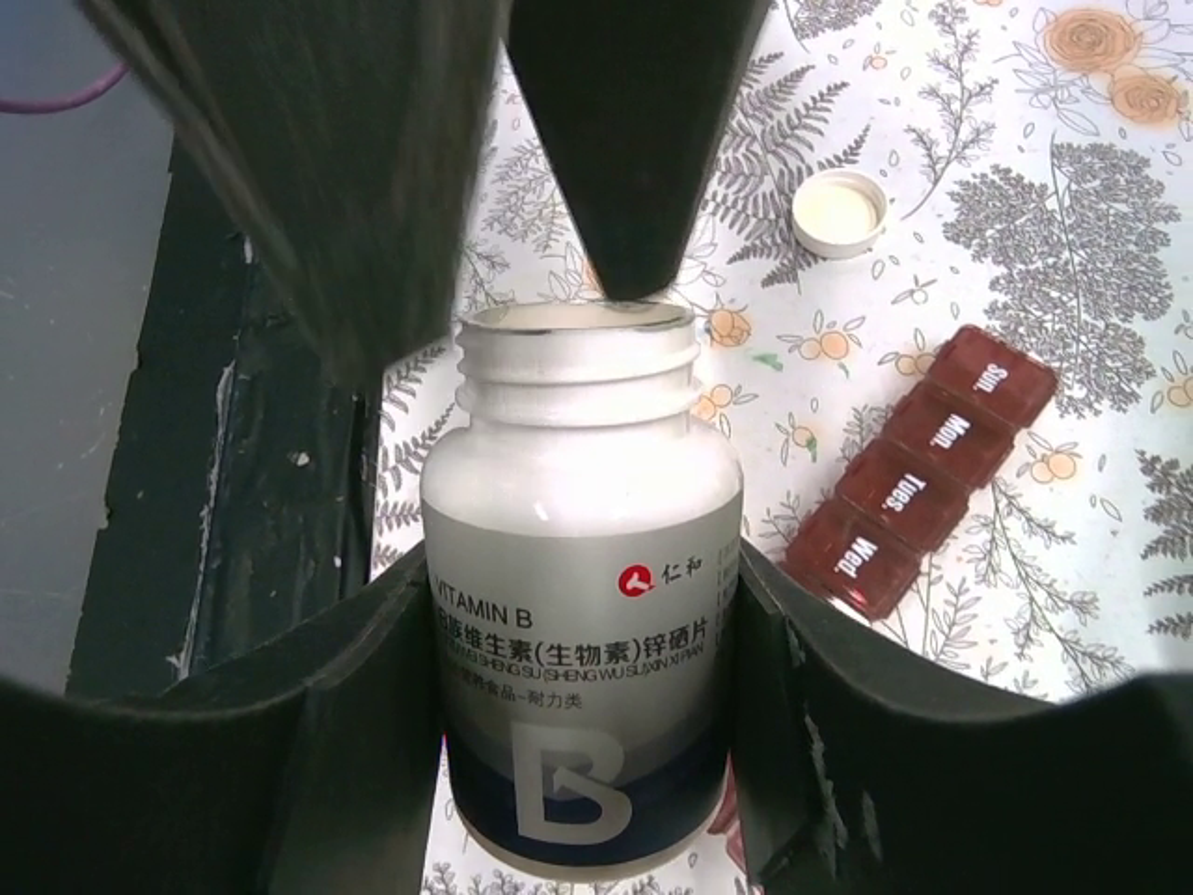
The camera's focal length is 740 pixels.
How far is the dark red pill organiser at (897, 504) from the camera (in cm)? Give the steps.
Real span: about 3.8 cm
Opposite edges: (874, 439), (967, 508)
Span in the image = sqrt((967 - 874)^2 + (508 - 439)^2) = 116 px
Depth = focal length * real span / span in the image = 740 * 3.8 / 116 = 24.2 cm
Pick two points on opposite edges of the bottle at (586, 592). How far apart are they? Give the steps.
Real span: about 4.4 cm
Opposite edges: (433, 592), (733, 592)
Span in the image = 733 - 433 = 300 px
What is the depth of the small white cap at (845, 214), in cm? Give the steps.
Real span: about 4.0 cm
Opposite edges: (793, 214), (888, 214)
Span in the image = 888 - 793 = 95 px
Depth = focal length * real span / span in the image = 740 * 4.0 / 95 = 31.2 cm
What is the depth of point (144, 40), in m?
0.065
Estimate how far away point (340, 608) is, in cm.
10.3
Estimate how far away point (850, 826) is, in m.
0.070
